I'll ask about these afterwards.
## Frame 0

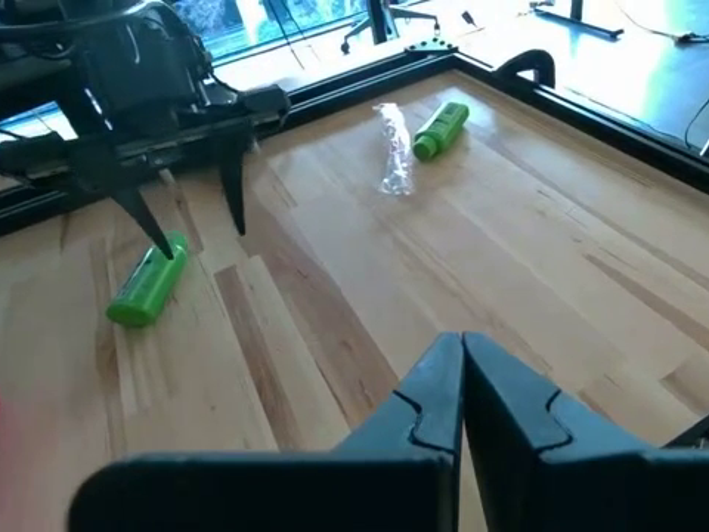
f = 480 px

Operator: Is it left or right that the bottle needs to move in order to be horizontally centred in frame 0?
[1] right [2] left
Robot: 1
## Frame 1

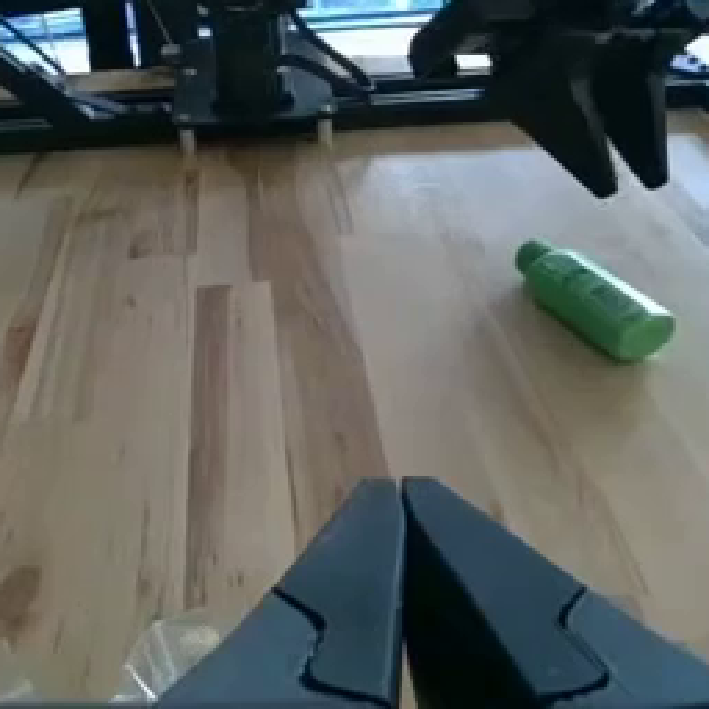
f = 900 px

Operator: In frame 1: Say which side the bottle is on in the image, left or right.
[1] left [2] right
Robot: 2
